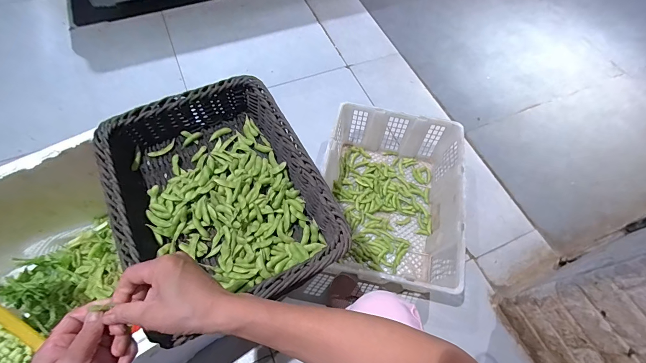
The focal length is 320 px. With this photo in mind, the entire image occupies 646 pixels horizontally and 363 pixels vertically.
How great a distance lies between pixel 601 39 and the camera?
131.7 centimetres

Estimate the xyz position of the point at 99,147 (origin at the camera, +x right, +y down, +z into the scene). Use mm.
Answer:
(-352, -53, 506)

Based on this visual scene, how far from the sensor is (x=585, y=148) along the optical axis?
1.06 m

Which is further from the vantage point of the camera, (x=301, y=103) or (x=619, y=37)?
(x=619, y=37)

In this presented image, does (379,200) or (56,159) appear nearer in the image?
(56,159)

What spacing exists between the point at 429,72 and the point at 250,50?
69.8cm

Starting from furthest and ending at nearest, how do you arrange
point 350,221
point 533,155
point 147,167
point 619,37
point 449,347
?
point 619,37, point 533,155, point 350,221, point 147,167, point 449,347

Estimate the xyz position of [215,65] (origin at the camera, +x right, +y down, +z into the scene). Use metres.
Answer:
(-0.399, -0.430, 1.195)

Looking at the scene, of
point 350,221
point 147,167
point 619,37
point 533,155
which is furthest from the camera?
point 619,37

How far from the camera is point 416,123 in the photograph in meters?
0.90

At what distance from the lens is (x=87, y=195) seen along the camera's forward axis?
70.7 cm

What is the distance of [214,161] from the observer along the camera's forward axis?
0.58 metres

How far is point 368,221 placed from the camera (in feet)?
2.94

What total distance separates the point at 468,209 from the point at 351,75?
0.63 metres

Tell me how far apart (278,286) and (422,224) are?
588 mm

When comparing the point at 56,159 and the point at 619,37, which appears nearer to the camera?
the point at 56,159

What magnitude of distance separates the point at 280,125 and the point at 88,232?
56.6cm

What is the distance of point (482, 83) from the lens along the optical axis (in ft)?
3.90

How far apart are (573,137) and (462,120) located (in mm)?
387

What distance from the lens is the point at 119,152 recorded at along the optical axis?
54.8cm

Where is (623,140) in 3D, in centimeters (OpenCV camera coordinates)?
(104.9, -14.3, 108.8)

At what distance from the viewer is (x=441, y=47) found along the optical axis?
4.188 ft

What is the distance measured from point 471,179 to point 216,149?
760 mm
